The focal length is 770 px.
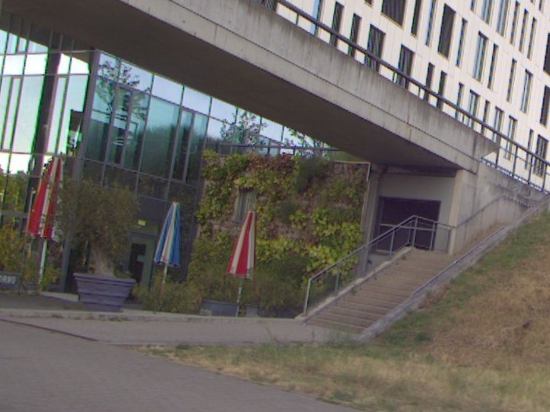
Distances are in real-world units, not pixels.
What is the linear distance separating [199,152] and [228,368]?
22324mm

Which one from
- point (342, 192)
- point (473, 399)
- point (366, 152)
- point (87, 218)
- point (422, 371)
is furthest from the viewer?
point (342, 192)

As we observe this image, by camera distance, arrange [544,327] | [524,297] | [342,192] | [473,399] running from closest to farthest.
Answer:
[473,399]
[544,327]
[524,297]
[342,192]

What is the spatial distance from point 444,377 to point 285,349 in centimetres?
354

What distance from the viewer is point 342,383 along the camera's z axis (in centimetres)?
973

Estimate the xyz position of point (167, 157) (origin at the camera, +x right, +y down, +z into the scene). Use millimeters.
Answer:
(-4071, -1789, 32967)

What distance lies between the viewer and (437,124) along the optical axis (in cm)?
2251

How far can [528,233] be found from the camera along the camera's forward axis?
19.6m

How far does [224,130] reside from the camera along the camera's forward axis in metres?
32.2

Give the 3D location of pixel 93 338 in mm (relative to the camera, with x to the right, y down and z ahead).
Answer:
(-2521, 1854, 11831)

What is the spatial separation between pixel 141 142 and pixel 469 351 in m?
23.3

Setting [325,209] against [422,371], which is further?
[325,209]

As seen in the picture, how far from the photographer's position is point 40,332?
12.1 meters

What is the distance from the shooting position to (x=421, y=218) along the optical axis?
2496 centimetres

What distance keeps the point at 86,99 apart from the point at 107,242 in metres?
10.9

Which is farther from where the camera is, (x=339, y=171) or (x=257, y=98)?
(x=339, y=171)

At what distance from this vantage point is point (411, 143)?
70.8 ft

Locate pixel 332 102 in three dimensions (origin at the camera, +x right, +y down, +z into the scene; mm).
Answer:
(1424, -2418, 19158)

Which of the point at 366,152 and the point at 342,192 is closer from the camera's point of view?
the point at 366,152

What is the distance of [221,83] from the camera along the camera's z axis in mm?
19277

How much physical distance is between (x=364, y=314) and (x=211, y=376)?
32.2 ft

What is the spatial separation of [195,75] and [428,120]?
6810mm

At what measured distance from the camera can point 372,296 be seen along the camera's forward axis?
776 inches
